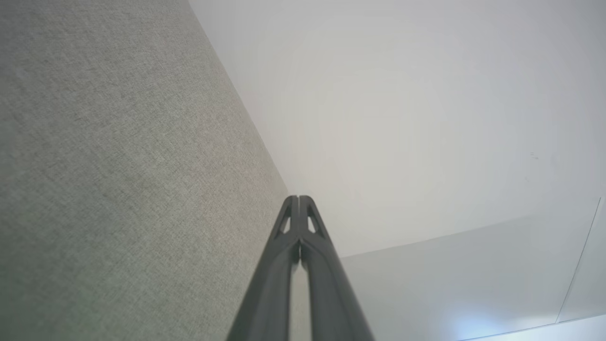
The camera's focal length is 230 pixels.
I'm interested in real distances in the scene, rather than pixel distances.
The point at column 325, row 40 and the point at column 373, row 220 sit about 55 cm from each other.
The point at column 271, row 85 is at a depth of 56 cm.
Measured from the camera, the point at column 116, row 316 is 13 cm away.
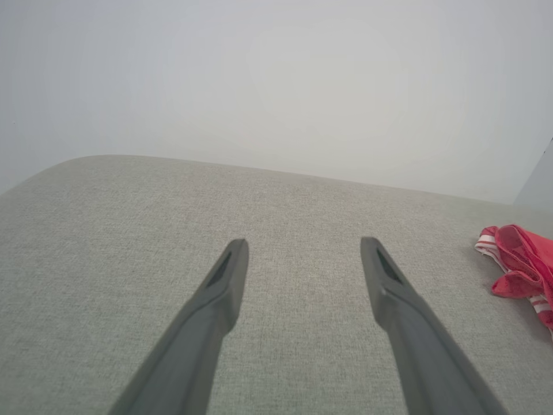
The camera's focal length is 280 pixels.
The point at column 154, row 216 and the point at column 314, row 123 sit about 42 cm from each other.
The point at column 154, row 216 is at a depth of 34 cm.
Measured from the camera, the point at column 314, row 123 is 63 cm away.
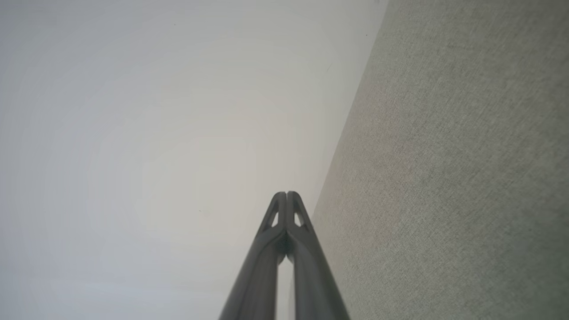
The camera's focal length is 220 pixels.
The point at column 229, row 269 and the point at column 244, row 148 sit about 49 cm from each other.
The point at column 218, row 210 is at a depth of 70 cm.
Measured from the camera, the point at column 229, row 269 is 83 cm away.
